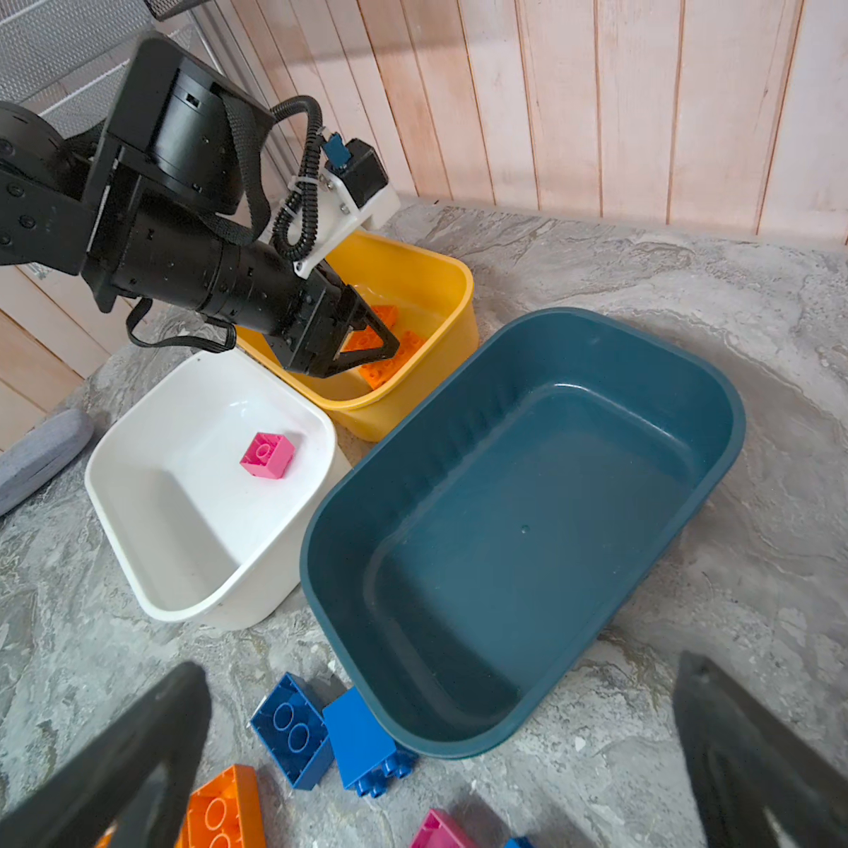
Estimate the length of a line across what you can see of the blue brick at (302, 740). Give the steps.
Physical size ≈ 5.3 cm
Opposite edges: (270, 693), (324, 773)
Size in the image = √((324 - 270)² + (773 - 693)²) = 97 px
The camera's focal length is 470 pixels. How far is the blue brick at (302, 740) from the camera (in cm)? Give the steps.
Distance = focal length × physical size / size in the image = 470 × 5.3 / 97 = 25.7 cm
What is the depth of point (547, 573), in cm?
28.9
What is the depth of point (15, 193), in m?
0.216
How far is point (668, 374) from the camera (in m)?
0.286
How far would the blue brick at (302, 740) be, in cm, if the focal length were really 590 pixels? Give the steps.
Distance = focal length × physical size / size in the image = 590 × 5.3 / 97 = 32.2 cm
